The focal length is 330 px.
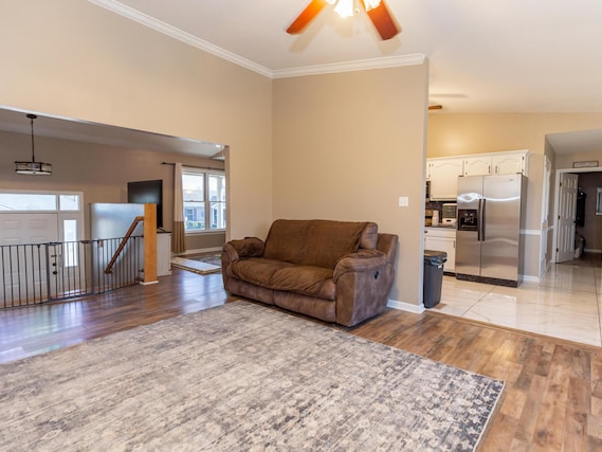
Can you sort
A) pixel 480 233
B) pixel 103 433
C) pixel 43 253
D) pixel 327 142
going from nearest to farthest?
pixel 103 433, pixel 327 142, pixel 480 233, pixel 43 253

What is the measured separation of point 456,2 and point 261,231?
11.7 feet

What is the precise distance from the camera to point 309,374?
2.44 metres

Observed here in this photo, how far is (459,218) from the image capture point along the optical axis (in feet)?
18.7

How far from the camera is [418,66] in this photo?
386 cm

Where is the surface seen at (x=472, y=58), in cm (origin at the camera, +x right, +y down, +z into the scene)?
(188, -183, 367)

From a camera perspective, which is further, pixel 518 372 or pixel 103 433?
pixel 518 372

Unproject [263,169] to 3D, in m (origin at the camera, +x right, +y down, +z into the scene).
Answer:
(-0.56, -0.86, 5.08)

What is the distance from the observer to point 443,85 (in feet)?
15.1

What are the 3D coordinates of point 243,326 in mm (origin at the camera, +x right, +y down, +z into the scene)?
(-574, 1009, 3355)

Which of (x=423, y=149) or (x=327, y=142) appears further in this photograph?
(x=327, y=142)

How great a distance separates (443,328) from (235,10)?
3751mm

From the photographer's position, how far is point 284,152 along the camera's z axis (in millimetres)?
5042

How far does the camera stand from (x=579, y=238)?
882 cm

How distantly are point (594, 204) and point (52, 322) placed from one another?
11942 millimetres

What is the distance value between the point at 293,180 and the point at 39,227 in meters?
5.41

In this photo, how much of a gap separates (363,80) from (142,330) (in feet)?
12.6

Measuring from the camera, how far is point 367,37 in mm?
3526

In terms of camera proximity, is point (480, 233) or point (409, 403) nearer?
point (409, 403)

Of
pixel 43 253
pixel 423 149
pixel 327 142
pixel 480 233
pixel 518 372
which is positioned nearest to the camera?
pixel 518 372

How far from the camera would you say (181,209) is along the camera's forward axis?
8221 mm

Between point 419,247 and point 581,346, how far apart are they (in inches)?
66.4

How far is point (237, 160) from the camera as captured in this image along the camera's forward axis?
15.4 feet
